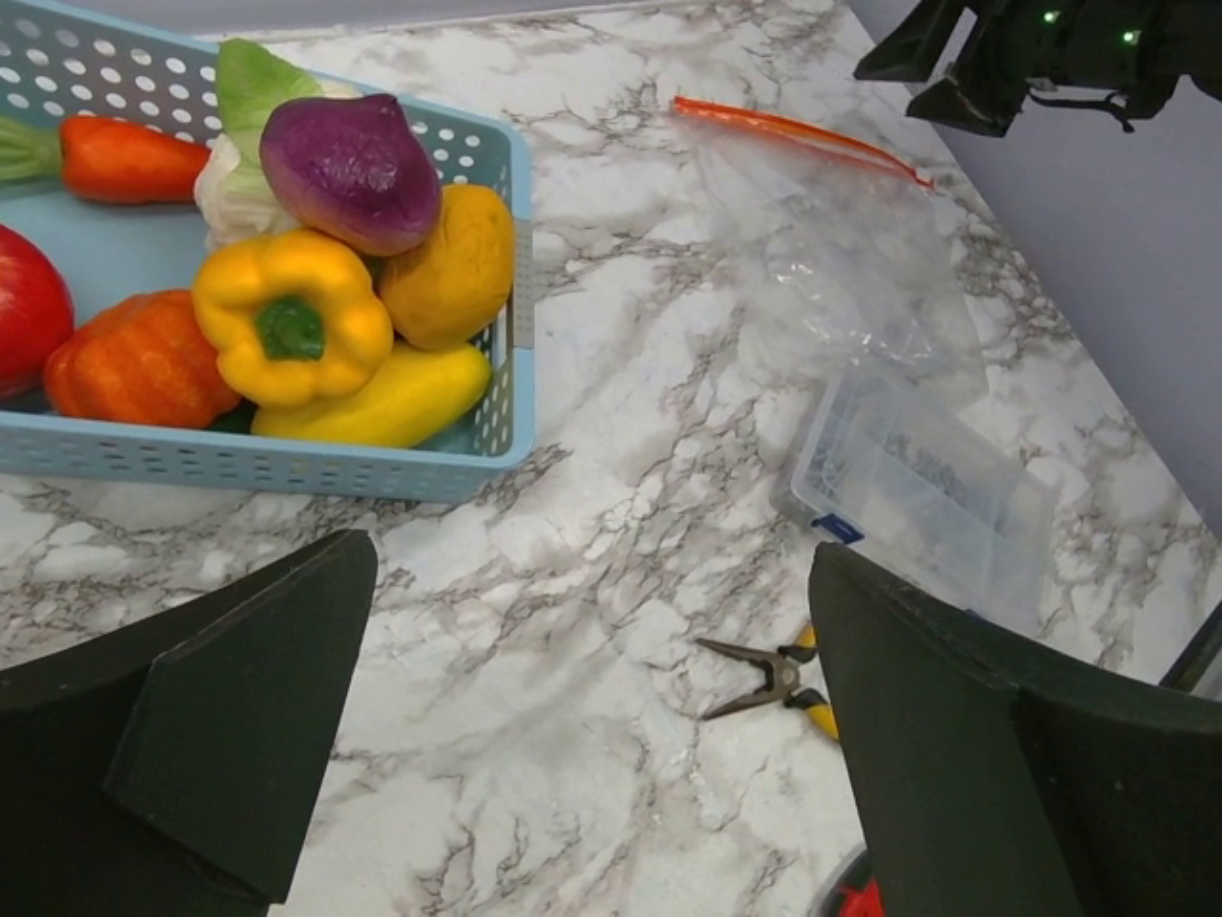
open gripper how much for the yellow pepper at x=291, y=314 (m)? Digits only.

0.066

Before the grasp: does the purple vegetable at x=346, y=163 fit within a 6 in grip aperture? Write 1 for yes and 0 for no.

1

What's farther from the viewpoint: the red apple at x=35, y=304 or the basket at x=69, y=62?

basket

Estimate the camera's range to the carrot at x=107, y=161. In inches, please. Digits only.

14.6

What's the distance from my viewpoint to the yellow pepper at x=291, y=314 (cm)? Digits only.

30.2

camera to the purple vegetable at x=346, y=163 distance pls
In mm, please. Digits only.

292

